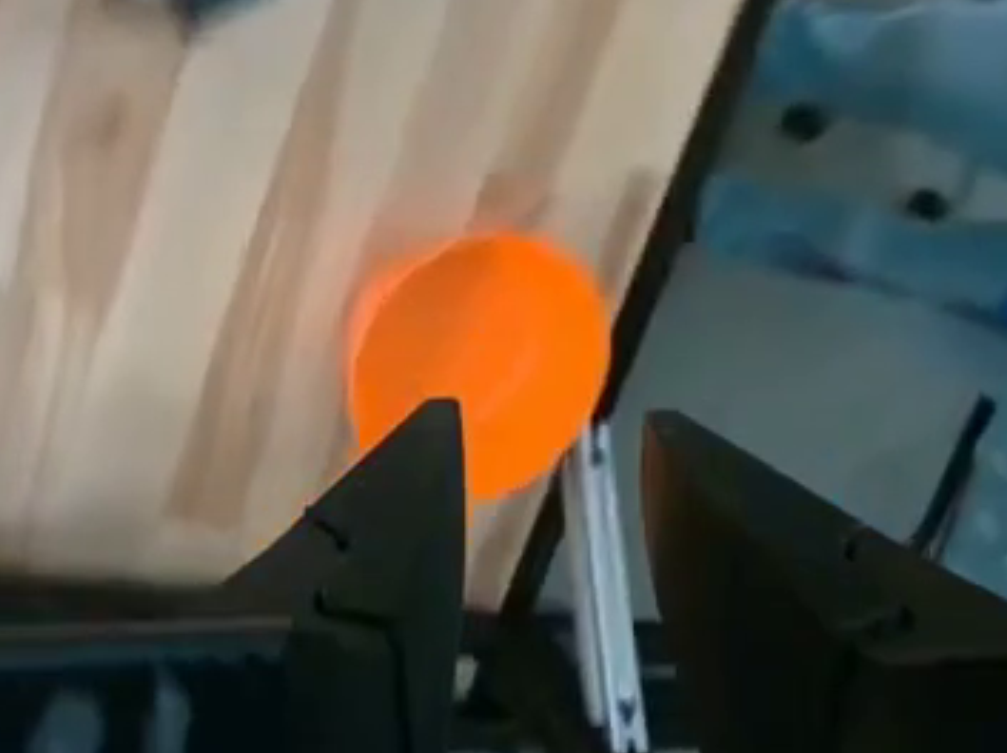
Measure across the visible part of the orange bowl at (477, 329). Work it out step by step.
True size ≈ 11.7 cm
Edge pixels: (477, 235), (477, 500)
Apparent size = 500 − 235 = 265 px
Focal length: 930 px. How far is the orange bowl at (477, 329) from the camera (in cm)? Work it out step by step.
Distance from the camera = focal length × true size / apparent size = 930 × 11.7 / 265 = 41.1 cm
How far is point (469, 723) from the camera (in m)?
0.465
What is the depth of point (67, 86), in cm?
32.5
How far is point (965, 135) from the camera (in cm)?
100.1
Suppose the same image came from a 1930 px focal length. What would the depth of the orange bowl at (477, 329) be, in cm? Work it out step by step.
Distance from the camera = focal length × true size / apparent size = 1930 × 11.7 / 265 = 85.2 cm
